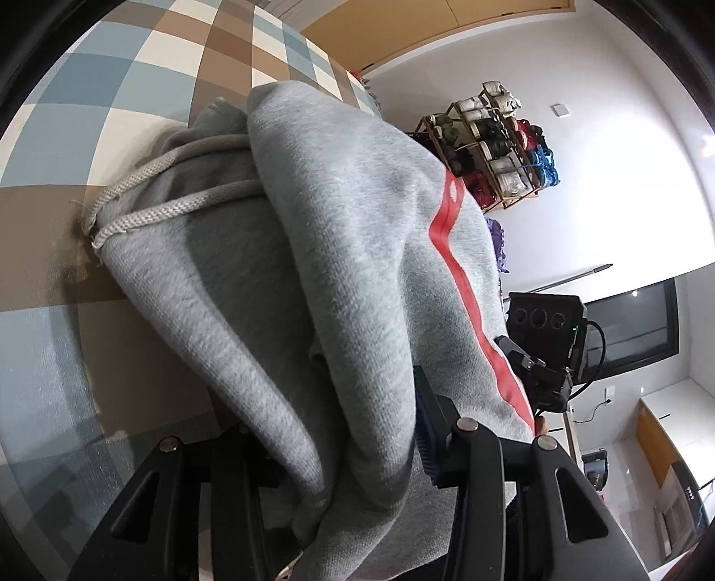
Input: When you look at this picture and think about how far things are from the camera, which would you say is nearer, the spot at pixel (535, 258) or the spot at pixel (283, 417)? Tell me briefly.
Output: The spot at pixel (283, 417), by the look of it.
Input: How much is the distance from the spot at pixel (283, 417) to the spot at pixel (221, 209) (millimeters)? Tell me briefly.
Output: 74 millimeters
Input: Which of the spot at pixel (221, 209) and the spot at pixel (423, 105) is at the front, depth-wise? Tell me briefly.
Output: The spot at pixel (221, 209) is nearer.
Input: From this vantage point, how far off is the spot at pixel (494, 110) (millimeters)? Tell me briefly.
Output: Around 1134 millimeters.
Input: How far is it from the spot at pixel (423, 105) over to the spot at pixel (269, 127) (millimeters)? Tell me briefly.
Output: Just about 2018 millimeters.
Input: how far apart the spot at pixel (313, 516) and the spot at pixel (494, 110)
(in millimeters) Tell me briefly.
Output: My estimate is 1745 millimeters.
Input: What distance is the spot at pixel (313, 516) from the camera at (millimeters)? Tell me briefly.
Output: Depth: 77 millimeters.
